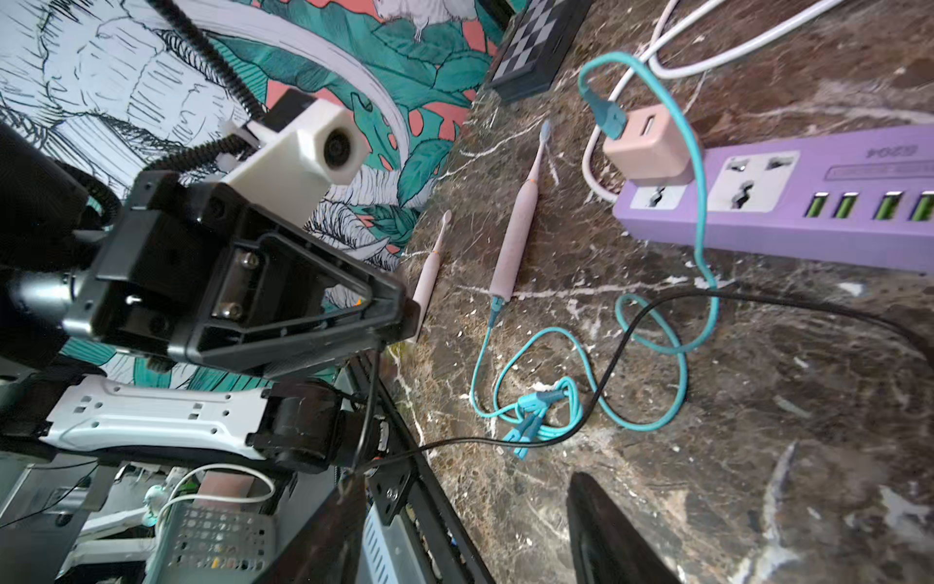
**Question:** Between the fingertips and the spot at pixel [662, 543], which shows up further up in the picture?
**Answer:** the fingertips

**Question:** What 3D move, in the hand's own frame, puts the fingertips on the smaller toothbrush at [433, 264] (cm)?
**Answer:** left: 4.8 centimeters, then down: 8.5 centimeters, then forward: 39.6 centimeters

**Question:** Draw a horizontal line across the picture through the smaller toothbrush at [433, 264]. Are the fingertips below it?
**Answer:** yes

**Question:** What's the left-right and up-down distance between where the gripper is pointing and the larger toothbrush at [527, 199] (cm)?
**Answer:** right: 6.8 centimeters, then up: 2.0 centimeters

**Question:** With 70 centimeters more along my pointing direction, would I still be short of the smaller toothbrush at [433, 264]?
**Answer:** no

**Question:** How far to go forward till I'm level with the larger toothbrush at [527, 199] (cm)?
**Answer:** 30.6 centimeters

